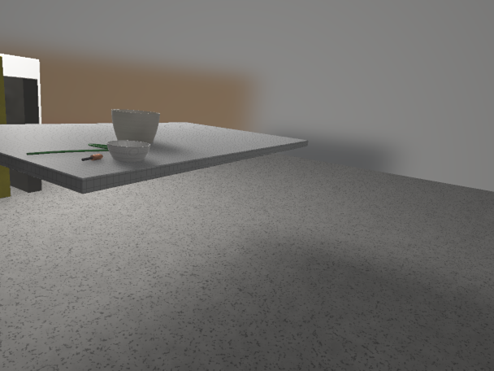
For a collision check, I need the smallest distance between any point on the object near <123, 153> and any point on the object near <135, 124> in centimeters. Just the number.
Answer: 19
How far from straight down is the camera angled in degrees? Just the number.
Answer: 76
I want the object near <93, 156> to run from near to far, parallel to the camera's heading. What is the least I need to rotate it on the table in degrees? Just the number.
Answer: 15
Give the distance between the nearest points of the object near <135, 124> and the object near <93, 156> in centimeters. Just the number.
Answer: 26
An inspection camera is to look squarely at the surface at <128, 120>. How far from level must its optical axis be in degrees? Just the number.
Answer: 7
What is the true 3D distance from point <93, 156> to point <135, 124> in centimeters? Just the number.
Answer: 29
